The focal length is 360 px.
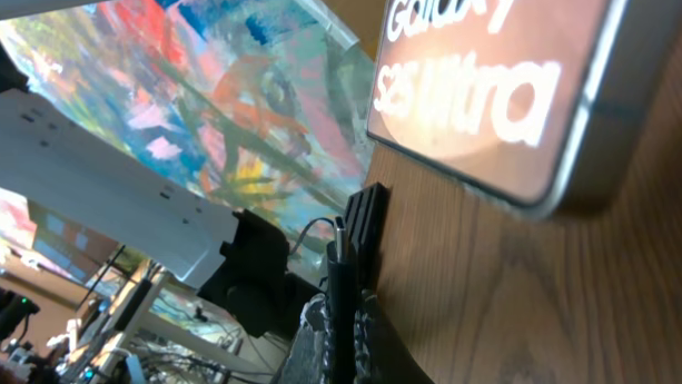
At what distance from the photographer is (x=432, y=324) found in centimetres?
32.2

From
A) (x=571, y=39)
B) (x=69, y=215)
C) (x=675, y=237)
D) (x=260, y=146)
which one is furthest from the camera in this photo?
(x=260, y=146)

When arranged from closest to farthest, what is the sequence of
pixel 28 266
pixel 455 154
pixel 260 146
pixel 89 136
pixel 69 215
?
pixel 455 154 → pixel 69 215 → pixel 89 136 → pixel 260 146 → pixel 28 266

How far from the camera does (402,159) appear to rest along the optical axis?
1.762 ft

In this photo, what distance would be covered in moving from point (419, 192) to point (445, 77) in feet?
1.30

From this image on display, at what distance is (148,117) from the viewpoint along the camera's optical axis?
1.11 meters

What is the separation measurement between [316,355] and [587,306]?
241 millimetres

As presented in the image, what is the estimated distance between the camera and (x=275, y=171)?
1.16 meters

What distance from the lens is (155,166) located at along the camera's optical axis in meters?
1.31

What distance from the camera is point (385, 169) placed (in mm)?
560

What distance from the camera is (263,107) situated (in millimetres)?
965

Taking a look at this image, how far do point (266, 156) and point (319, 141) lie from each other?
0.20 m

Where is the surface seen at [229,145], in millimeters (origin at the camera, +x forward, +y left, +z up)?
(1118, 347, 146)

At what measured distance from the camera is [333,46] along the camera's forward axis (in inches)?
30.79

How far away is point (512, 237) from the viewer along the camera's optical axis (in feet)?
1.02

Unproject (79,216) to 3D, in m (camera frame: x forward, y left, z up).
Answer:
(0.252, 0.187, -0.018)

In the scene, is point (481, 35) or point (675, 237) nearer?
point (481, 35)

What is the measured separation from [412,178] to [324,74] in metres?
0.45

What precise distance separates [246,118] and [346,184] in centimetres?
35.2

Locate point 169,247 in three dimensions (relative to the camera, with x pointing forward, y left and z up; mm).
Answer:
(286, 137, -45)

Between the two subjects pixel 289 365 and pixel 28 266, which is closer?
pixel 289 365

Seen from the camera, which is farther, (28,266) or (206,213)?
(28,266)

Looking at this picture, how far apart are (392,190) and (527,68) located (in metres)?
0.46
